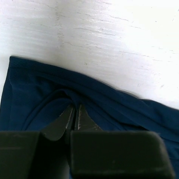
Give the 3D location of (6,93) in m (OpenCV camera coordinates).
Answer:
(-0.089, 0.005, 0.152)

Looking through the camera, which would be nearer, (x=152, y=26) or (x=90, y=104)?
(x=152, y=26)

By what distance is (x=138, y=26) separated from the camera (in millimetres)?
119

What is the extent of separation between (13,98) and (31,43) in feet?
0.223

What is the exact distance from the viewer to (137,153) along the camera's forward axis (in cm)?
3.1

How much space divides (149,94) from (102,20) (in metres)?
0.102

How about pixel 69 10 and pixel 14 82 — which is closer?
pixel 69 10

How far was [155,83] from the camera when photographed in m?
0.161

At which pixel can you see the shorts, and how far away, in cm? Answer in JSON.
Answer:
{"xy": [122, 108], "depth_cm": 17.0}

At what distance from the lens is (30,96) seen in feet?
0.504

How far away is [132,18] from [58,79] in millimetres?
83

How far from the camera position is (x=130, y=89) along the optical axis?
6.44 inches

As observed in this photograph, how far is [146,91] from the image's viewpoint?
169mm

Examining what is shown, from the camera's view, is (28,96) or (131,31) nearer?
(131,31)

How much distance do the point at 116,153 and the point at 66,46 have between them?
0.109 m

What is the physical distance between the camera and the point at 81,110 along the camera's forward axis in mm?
121

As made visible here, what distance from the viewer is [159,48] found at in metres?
0.133

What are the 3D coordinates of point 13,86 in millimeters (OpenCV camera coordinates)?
(-76, -4, 141)
